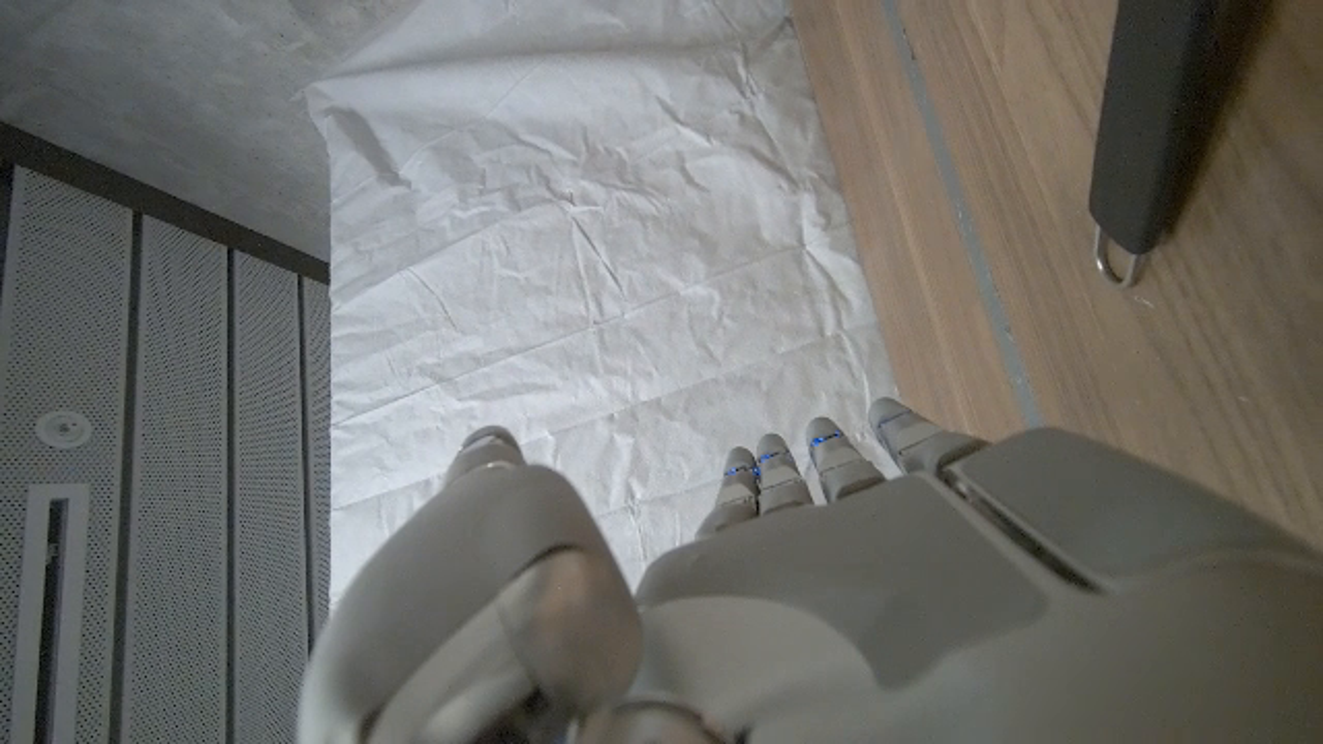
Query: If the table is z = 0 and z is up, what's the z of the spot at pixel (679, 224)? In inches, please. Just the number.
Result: 8.1
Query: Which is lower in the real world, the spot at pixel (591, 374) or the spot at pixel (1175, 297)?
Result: spot at pixel (1175, 297)
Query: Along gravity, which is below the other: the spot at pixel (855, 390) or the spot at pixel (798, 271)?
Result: spot at pixel (855, 390)
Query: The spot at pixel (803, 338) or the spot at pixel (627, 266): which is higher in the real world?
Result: spot at pixel (627, 266)
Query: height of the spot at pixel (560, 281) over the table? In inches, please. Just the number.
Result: 15.4
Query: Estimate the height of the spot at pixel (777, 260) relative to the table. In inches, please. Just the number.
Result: 3.7
